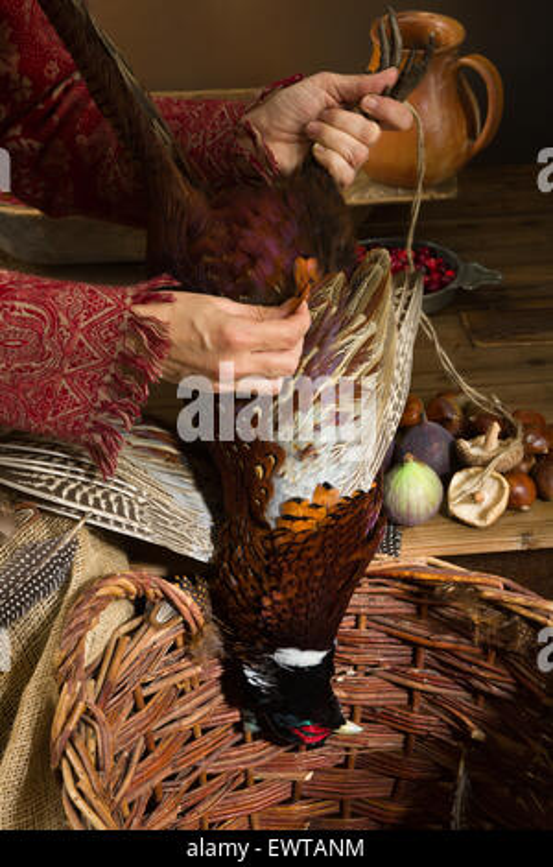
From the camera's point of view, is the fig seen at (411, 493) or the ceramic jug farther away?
The ceramic jug.

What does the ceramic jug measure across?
About 0.17 meters.

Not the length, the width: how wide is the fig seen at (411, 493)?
About 0.05 meters.

